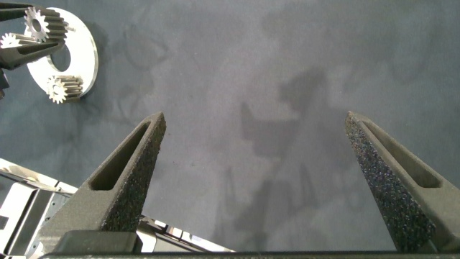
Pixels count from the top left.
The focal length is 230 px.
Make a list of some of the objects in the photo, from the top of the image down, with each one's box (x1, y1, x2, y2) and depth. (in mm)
round metal plate: [27, 8, 98, 97]; 352 mm
silver metal frame: [0, 158, 234, 259]; 519 mm

